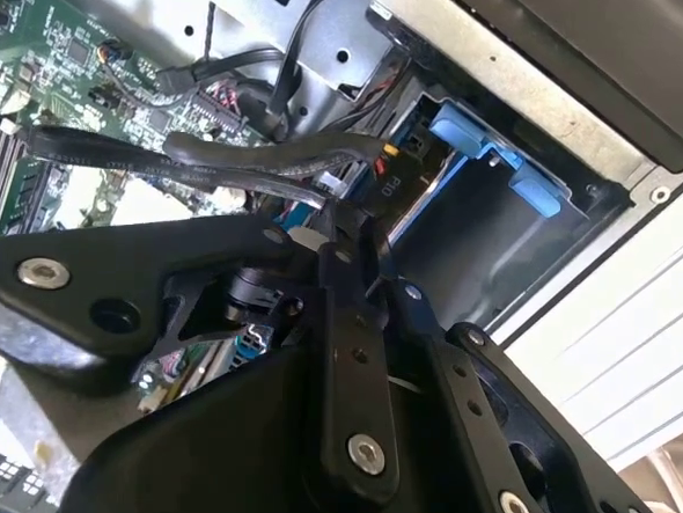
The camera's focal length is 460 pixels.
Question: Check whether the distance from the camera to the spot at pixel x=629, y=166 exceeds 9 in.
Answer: nope

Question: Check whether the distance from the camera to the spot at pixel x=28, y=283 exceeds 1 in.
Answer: yep

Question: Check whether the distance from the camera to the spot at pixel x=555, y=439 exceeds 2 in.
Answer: yep

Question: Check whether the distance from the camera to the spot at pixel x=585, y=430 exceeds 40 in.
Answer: nope

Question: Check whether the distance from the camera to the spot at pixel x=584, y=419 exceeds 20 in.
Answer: nope

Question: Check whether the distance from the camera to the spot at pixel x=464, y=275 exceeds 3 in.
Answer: yep

